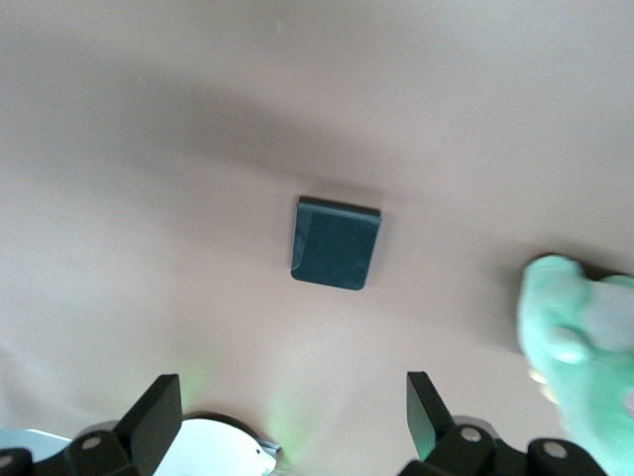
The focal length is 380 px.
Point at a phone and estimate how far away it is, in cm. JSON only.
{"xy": [336, 243], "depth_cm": 33.3}
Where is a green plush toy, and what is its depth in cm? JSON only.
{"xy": [584, 336], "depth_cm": 25.6}
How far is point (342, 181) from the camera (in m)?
0.31
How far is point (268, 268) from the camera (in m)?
0.38
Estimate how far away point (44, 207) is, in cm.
37.8
